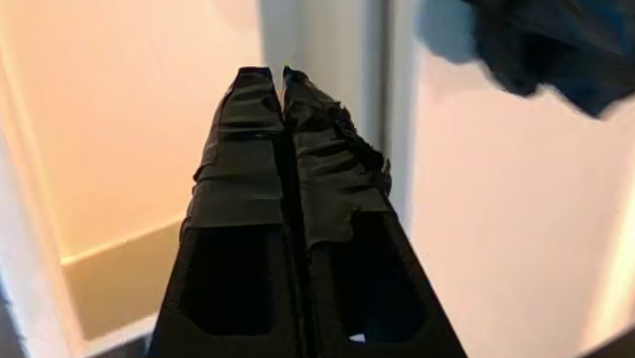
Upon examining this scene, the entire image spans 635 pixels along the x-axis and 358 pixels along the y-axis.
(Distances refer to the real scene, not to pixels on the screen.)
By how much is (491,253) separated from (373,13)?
17.1 centimetres

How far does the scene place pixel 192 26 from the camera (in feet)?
1.343

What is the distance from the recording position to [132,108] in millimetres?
417

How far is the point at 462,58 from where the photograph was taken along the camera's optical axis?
0.346m

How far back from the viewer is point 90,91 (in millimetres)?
398

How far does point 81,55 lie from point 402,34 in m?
0.168

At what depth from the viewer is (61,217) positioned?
43.3 centimetres

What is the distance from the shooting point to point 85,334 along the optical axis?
408mm

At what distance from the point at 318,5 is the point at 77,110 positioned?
5.65 inches

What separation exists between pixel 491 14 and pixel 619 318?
1.283 ft

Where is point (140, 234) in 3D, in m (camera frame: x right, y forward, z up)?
(-0.111, 0.467, -0.034)

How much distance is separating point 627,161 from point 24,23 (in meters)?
0.349

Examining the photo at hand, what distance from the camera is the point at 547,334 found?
0.549 metres

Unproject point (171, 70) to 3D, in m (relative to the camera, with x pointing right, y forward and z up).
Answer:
(-0.082, 0.418, 0.060)

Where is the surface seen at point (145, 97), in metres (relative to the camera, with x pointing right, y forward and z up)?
(-0.097, 0.418, 0.045)

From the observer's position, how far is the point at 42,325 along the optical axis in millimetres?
308

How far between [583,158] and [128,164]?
0.255 m

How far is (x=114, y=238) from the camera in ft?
1.510
